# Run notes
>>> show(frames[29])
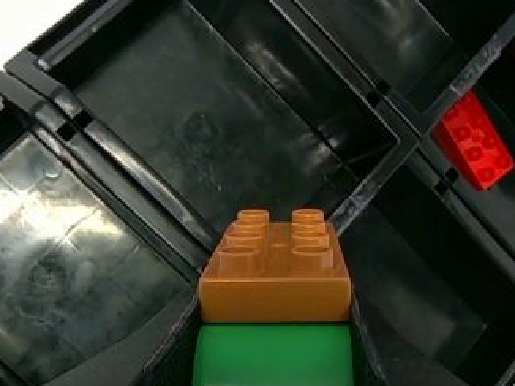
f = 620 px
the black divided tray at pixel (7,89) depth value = 30.5 cm
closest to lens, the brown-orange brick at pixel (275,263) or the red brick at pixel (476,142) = the brown-orange brick
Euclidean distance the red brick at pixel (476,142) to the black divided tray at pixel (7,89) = 28.4 cm
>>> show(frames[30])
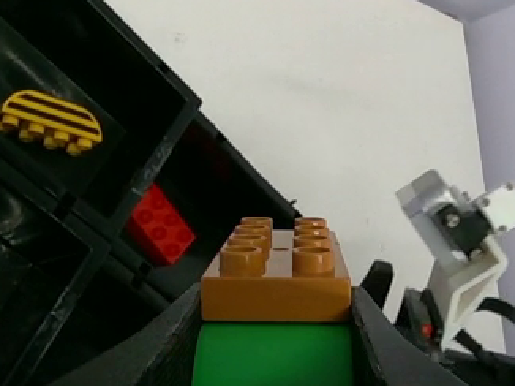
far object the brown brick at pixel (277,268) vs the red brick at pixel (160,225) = the red brick
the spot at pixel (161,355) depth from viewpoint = 10.0 cm
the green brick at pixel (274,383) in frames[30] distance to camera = 11.3 cm
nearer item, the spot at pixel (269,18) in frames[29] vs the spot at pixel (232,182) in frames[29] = the spot at pixel (269,18) in frames[29]
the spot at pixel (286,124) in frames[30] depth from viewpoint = 60.4 cm
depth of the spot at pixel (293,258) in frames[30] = 13.3 cm
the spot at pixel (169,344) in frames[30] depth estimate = 10.5 cm
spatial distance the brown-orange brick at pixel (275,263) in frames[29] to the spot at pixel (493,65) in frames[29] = 33.0 cm
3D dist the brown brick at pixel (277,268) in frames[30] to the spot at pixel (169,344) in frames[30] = 3.4 cm
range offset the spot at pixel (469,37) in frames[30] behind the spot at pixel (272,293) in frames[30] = 78.7 cm
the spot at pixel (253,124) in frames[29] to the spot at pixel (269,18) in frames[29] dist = 7.6 cm
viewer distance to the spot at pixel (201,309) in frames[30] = 13.0 cm
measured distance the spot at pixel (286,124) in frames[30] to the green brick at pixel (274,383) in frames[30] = 50.2 cm
